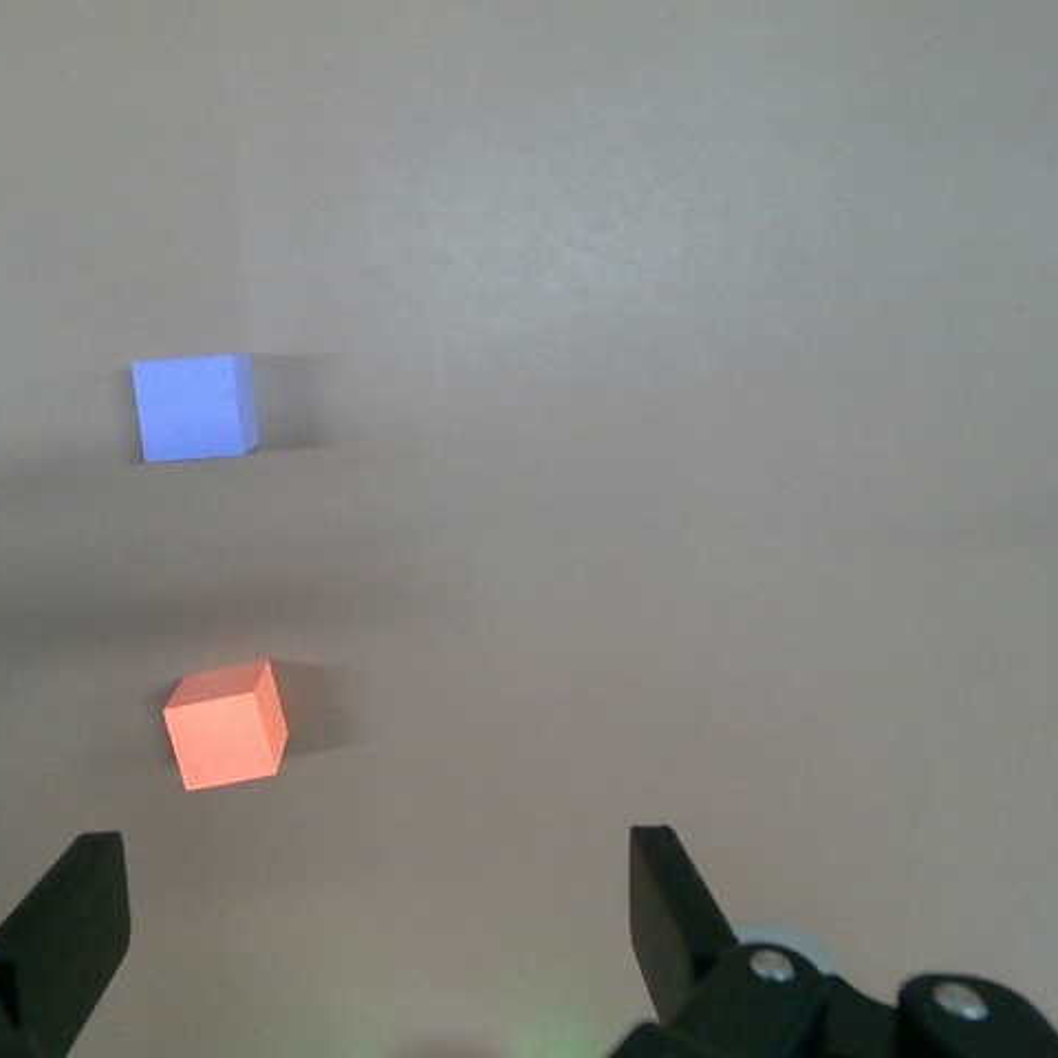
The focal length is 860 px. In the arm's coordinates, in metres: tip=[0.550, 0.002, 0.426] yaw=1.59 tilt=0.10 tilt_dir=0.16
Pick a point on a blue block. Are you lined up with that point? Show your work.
Blue block: pixel (197, 408)
Going straight down, the gripper lands at: (404, 485)
Offset right in the picture ≈ -0.121 m
Offset up in the picture ≈ 0.059 m
Picture right, in the arm's axes = (cos(yaw), sin(yaw)) = (cos(1.59), sin(1.59)) = (-0.019, 1.000)
Picture up, in the arm's axes = (-sin(yaw), cos(yaw)) = (-1.000, -0.019)
Move = offset right * picture right + offset up * picture up = -0.121 * (-0.019, 1.000) + 0.059 * (-1.000, -0.019) = (-0.057, -0.122) m
Target = tip + move = (0.550, 0.002) + (-0.057, -0.122) = (0.493, -0.120) m
Length of the move = sqrt((-0.057)^2 + (-0.122)^2) = 0.135 m
Lined up (within 0.02 m)? 0.135 >= 0.02, so no
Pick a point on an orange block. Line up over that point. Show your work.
Orange block: pixel (225, 726)
Going straight down, the gripper lands at: (404, 485)
Offset right in the picture ≈ -0.119 m
Offset up in the picture ≈ -0.147 m
Picture right, in the arm's axes = (cos(yaw), sin(yaw)) = (cos(1.59), sin(1.59)) = (-0.019, 1.000)
Picture up, in the arm's axes = (-sin(yaw), cos(yaw)) = (-1.000, -0.019)
Move = offset right * picture right + offset up * picture up = -0.119 * (-0.019, 1.000) + (-0.147) * (-1.000, -0.019) = (0.149, -0.116) m
Target = tip + move = (0.550, 0.002) + (0.149, -0.116) = (0.699, -0.114) m
Length of the move = sqrt(0.149^2 + (-0.116)^2) = 0.189 m
Lined up before the move (within 0.02 m)? 0.189 >= 0.02, so no
